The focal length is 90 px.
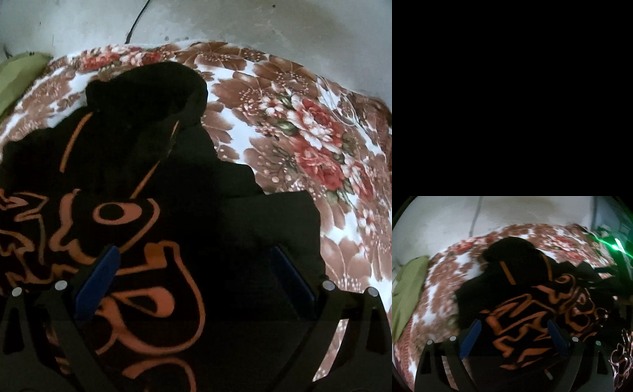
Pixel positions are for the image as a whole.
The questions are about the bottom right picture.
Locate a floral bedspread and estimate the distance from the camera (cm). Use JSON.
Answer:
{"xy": [441, 280], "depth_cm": 33.1}

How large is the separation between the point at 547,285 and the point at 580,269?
18.3cm

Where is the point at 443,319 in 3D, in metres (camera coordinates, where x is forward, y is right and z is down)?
(0.220, -0.220, 0.074)

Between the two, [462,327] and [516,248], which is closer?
[462,327]

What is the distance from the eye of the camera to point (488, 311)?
0.198m

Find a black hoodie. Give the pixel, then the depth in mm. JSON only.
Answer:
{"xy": [512, 289], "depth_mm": 242}

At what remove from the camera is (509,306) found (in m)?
0.203

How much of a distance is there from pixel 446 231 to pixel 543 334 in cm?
75.5

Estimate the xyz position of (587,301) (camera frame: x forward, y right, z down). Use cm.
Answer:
(20.3, 20.9, 1.6)

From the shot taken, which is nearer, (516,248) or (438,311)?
(438,311)

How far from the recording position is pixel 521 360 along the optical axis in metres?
0.137

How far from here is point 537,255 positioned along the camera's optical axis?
1.029 feet

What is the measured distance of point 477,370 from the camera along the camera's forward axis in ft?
0.435

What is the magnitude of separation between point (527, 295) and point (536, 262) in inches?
6.19

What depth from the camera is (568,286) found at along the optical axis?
21.1cm

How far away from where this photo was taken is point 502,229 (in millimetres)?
520

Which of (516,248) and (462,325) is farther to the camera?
(516,248)

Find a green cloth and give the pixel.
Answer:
(405, 292)

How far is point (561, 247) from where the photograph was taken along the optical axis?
472 mm

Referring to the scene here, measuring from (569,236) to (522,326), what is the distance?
80.7 cm
